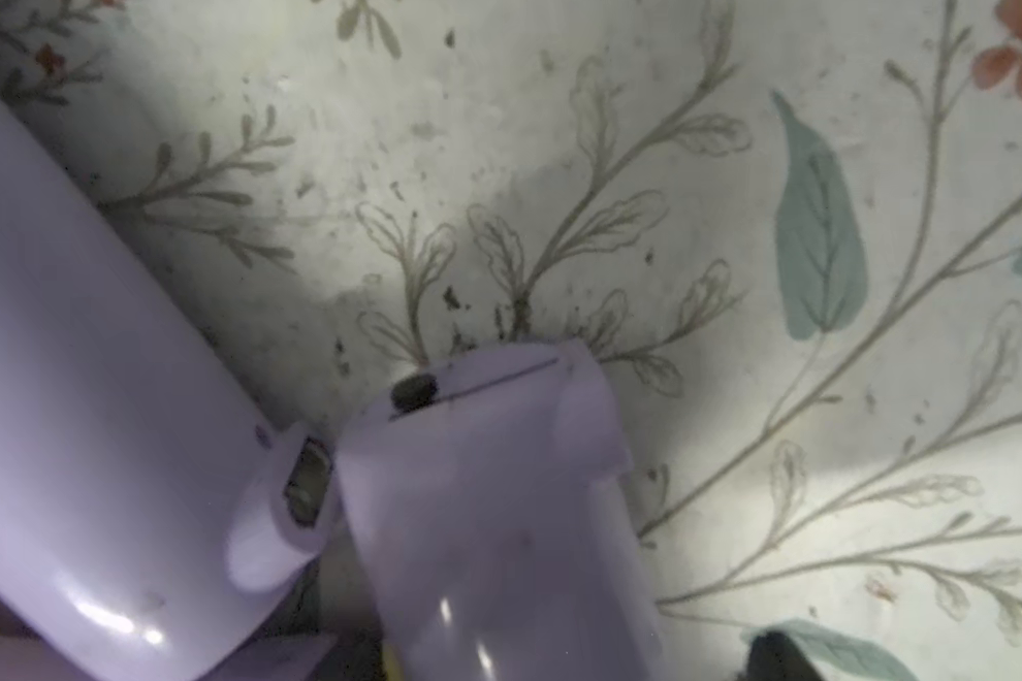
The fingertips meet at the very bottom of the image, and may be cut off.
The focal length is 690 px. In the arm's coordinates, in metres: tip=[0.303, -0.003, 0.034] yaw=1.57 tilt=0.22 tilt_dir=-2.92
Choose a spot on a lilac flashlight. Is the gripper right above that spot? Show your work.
Lilac flashlight: pixel (523, 582)
Spot straight below the gripper: (576, 673)
Gap right in the image ≈ -0.006 m
Gap up in the image ≈ 0.017 m
Image right, in the arm's axes = (cos(yaw), sin(yaw)) = (cos(1.57), sin(1.57)) = (0.001, 1.000)
Image up, in the arm's axes = (-sin(yaw), cos(yaw)) = (-1.000, 0.001)
Move = gap right × image right + gap up × image up = -0.006 × (0.001, 1.000) + 0.017 × (-1.000, 0.001) = (-0.017, -0.006) m
Goal = tip + move = (0.303, -0.003) + (-0.017, -0.006) = (0.286, -0.009) m
Length of the move = √((-0.017)² + (-0.006)²) = 0.018 m
Lined up (within 0.02 m)? 0.018 < 0.02, so yes
